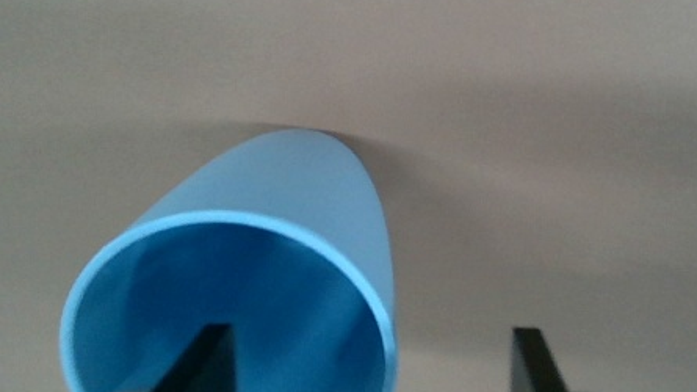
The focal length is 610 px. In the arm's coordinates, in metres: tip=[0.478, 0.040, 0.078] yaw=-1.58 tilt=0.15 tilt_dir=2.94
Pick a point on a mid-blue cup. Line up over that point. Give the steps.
Mid-blue cup: at (268, 245)
Going straight down, the gripper lands at: (377, 351)
Error right in the image: about -0.049 m
Error up in the image: about -0.005 m, ignoring height (the point only appears above the landing spot because of the viewpoint)
Image right, in the arm's axes = (cos(yaw), sin(yaw)) = (cos(-1.58), sin(-1.58)) = (-0.009, -1.000)
Image up, in the arm's axes = (-sin(yaw), cos(yaw)) = (1.000, -0.009)
Move = error right * image right + error up * image up = -0.049 * (-0.009, -1.000) + (-0.005) * (1.000, -0.009) = (-0.005, 0.049) m
Target = tip + move = (0.478, 0.040) + (-0.005, 0.049) = (0.473, 0.089) m
Length of the move = sqrt((-0.005)^2 + 0.049^2) = 0.049 m
Lined up before the move (within 0.02 m)? 0.049 >= 0.02, so no
